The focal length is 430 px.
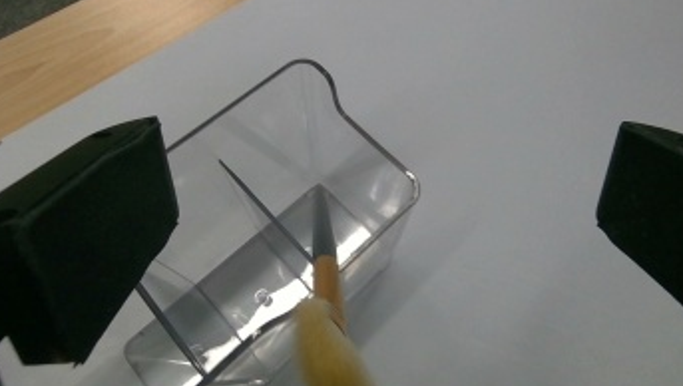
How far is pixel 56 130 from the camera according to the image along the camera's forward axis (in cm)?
25.4

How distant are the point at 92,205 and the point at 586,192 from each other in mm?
242

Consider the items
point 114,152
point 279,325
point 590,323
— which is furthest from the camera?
point 590,323

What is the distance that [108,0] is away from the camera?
0.321 m

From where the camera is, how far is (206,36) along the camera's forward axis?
0.280 metres

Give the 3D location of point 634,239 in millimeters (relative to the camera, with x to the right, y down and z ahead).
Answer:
(56, 9, 79)

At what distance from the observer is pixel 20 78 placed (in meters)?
0.295

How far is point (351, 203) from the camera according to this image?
0.756 feet

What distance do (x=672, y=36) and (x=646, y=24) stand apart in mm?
18

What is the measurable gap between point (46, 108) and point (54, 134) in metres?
0.047

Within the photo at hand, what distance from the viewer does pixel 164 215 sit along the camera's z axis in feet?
0.283

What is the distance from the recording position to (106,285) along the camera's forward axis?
0.233ft

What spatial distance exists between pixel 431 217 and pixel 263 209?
0.113 m

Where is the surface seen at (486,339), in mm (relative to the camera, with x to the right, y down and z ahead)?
(70, 70, 206)

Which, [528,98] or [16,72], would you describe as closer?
[528,98]

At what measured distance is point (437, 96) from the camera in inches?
10.27

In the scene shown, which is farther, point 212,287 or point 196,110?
point 196,110

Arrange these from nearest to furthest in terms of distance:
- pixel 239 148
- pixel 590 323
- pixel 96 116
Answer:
1. pixel 239 148
2. pixel 590 323
3. pixel 96 116

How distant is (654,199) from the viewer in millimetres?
74

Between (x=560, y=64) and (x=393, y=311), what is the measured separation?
0.627 feet

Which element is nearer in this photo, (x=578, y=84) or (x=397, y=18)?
(x=578, y=84)

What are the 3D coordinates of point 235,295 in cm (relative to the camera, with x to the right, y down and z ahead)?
(-5.1, 5.0, 21.4)

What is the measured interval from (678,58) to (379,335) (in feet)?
0.865
